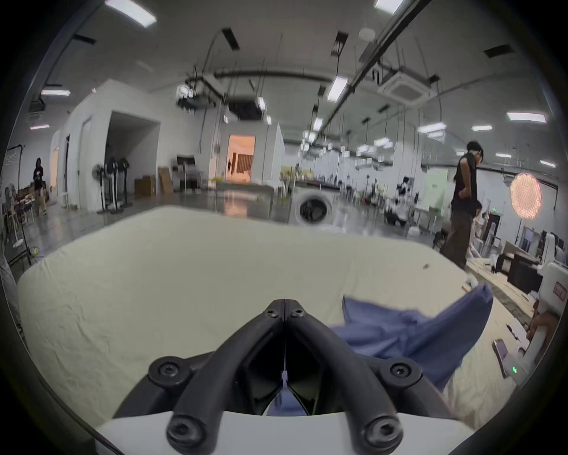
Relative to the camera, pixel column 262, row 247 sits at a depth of 0.65 meters.
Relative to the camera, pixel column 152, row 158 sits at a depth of 3.80 meters.
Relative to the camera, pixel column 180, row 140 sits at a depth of 4.64 meters.
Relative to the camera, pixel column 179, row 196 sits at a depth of 4.30 meters.
